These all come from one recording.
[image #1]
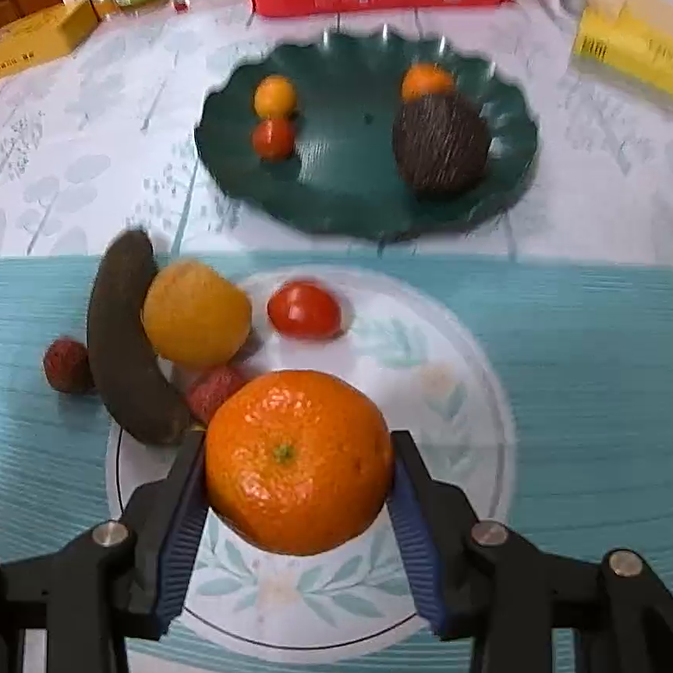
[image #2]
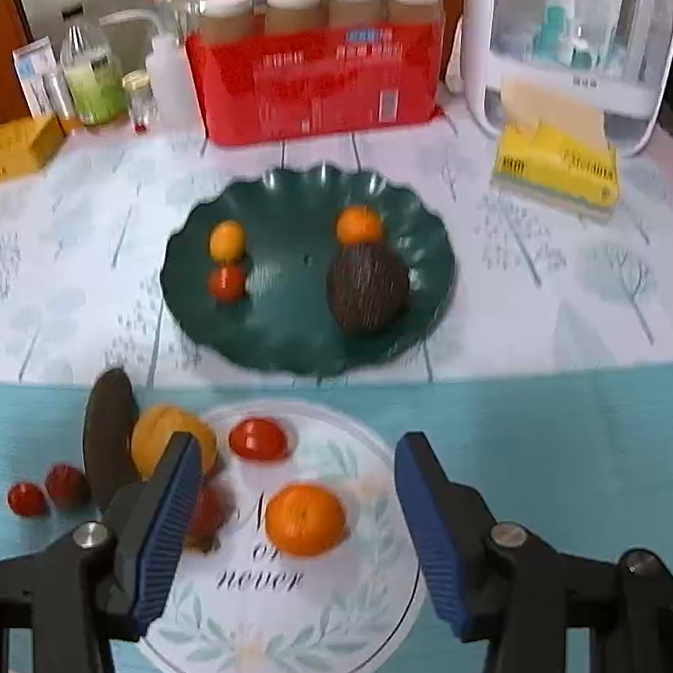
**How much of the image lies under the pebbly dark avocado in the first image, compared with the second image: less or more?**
More

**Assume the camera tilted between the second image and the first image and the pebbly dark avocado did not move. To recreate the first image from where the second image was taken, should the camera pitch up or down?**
Down

